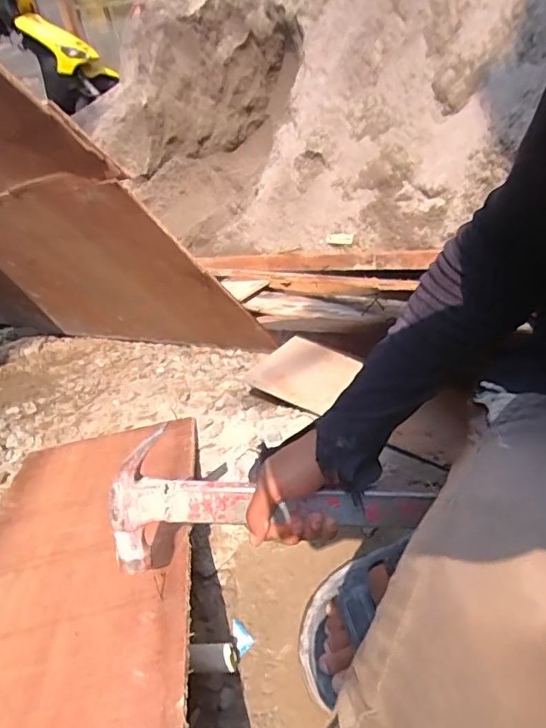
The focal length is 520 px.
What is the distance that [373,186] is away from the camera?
1.838 m

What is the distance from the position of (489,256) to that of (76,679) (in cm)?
45.0

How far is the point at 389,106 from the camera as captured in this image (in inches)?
70.89

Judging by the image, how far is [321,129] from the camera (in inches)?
79.46

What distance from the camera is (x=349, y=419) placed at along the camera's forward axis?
0.434 metres

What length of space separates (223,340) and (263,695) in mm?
766

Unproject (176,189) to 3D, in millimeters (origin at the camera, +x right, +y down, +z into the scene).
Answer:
(-478, -862, 2589)

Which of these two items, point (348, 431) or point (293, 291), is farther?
point (293, 291)

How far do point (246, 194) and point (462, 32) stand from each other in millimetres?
998

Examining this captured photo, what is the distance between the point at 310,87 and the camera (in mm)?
2126

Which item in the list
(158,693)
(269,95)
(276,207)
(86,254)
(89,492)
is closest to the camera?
(158,693)

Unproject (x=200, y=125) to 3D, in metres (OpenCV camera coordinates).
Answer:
(-0.352, -1.165, 2.568)

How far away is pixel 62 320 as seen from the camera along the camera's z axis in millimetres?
1465

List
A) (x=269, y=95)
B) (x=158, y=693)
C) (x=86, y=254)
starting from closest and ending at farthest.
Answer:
1. (x=158, y=693)
2. (x=86, y=254)
3. (x=269, y=95)

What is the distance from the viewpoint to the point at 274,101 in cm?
250.1

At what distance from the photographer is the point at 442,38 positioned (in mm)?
1809

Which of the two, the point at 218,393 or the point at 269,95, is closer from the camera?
the point at 218,393

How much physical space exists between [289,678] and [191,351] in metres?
0.768

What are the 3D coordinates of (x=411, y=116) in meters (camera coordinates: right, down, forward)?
(0.466, -0.830, 1.762)

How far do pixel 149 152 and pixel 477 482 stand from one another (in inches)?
106.12

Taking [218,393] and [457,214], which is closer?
[218,393]

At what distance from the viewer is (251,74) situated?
231.7 centimetres

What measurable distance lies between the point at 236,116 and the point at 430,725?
2673 mm
